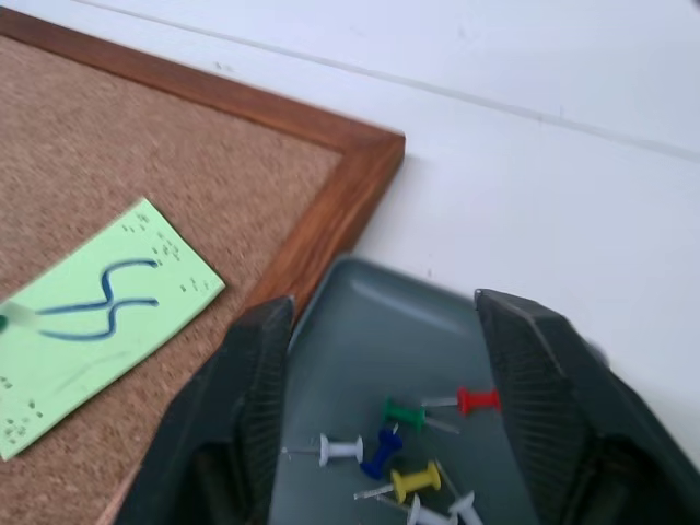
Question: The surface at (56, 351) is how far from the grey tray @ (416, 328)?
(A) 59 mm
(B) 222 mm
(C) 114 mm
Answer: C

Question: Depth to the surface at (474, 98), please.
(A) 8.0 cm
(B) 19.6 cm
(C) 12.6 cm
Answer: B

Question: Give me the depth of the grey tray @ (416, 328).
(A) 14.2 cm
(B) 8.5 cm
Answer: A

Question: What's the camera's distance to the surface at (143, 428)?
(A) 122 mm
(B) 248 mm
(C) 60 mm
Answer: A

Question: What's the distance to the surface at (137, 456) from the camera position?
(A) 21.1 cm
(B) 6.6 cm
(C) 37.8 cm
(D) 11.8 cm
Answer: D

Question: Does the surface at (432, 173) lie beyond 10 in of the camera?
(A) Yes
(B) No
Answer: B

